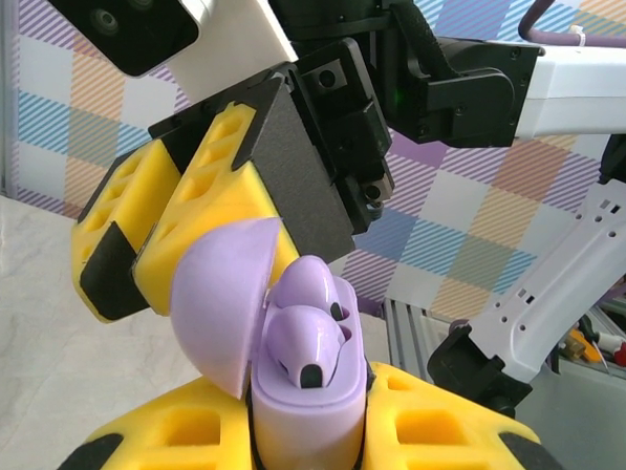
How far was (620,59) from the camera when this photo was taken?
26.0cm

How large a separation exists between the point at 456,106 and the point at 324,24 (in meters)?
0.081

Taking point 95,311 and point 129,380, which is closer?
point 95,311

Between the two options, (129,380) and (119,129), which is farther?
(119,129)

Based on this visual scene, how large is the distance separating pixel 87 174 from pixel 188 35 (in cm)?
69.4

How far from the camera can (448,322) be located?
746mm

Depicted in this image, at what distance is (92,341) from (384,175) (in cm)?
43.3

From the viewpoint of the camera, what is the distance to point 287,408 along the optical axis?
62 millimetres

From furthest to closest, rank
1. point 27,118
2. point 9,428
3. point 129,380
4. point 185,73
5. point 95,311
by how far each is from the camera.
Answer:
point 27,118
point 129,380
point 9,428
point 185,73
point 95,311

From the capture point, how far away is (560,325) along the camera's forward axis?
14.74 inches

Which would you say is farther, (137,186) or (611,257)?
(611,257)

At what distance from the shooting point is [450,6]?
0.579 meters

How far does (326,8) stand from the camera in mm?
193

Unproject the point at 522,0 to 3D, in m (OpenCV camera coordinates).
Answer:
(0.291, -0.326, 0.570)

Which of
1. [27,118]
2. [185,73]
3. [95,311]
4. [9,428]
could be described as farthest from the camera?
[27,118]

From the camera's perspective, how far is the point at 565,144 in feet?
2.080

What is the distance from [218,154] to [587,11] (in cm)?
67.6

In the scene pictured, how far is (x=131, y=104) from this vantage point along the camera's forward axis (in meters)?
0.672

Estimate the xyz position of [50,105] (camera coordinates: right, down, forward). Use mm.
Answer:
(-445, -220, 684)

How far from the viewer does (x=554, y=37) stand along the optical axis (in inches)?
10.79

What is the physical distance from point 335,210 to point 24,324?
0.470 m

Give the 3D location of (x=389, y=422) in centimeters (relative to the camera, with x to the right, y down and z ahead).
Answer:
(1.2, 2.9, 6.4)

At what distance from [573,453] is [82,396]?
594 millimetres
